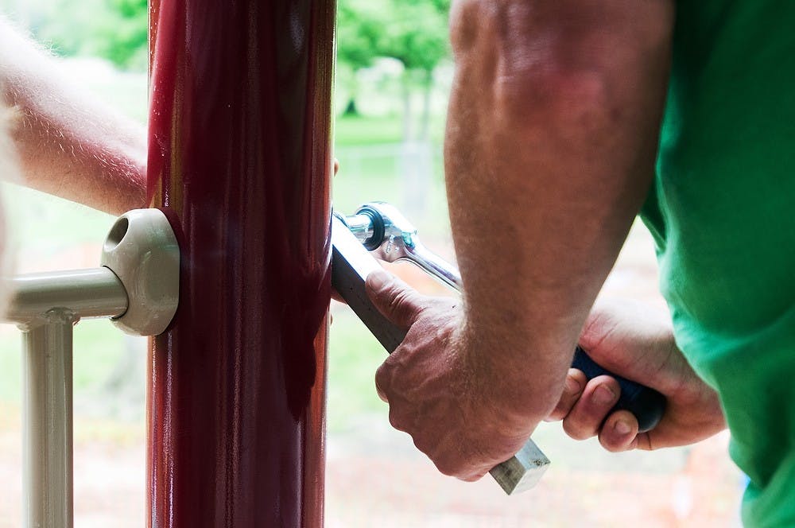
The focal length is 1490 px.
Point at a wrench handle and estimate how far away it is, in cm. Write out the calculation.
Pixel: (630, 393)
Edge pixels: (574, 354), (660, 418)
Apparent size = √((660 - 574)² + (418 - 354)²) = 107 px
Real size ≈ 8.5 cm
Distance = focal length × real size / apparent size = 1490 × 8.5 / 107 = 118.4 cm
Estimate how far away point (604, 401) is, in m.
1.152
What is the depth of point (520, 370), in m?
1.030
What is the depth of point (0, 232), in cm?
86.1
